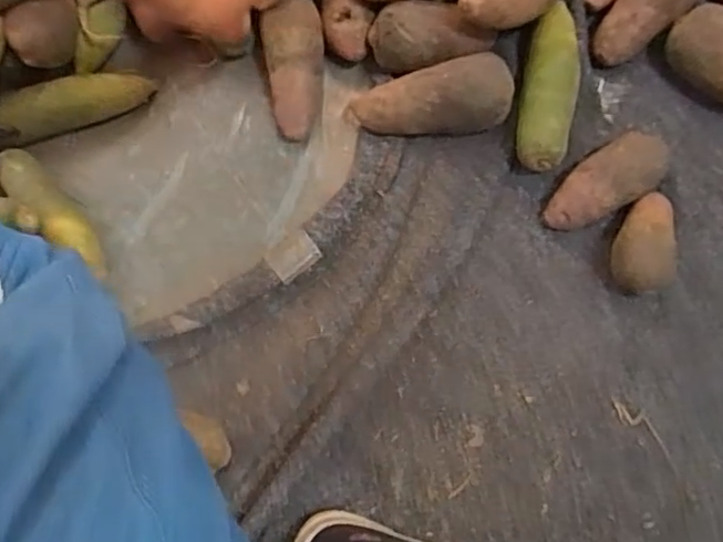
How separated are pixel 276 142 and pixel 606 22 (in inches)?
15.38

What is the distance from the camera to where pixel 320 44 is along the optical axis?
0.70 metres

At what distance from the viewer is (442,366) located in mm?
645

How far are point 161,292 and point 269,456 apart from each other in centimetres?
20.4

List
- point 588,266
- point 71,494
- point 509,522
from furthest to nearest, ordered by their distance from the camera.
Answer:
point 588,266, point 509,522, point 71,494

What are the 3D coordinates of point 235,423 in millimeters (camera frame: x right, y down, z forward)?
(-122, 147, 623)

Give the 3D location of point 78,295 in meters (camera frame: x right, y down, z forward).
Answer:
(-0.147, 0.013, 0.336)

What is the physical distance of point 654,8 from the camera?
0.70 m

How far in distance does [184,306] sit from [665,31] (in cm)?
60.5

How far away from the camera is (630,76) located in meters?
0.73

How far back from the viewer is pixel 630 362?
2.110 ft

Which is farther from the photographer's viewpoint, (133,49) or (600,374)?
(133,49)

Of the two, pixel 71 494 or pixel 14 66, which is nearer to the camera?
pixel 71 494

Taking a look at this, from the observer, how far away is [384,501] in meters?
0.61

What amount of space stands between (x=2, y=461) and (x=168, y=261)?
44.4 centimetres

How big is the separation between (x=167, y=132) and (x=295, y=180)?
0.526 feet

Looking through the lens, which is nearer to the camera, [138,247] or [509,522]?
[509,522]

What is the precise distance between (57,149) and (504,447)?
581mm

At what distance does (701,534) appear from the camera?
59.8 centimetres

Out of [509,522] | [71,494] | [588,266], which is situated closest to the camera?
[71,494]

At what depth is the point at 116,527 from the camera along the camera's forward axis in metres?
0.24

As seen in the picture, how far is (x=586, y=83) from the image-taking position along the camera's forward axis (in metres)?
0.73

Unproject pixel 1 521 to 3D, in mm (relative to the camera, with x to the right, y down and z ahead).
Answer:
(-133, 93, 239)
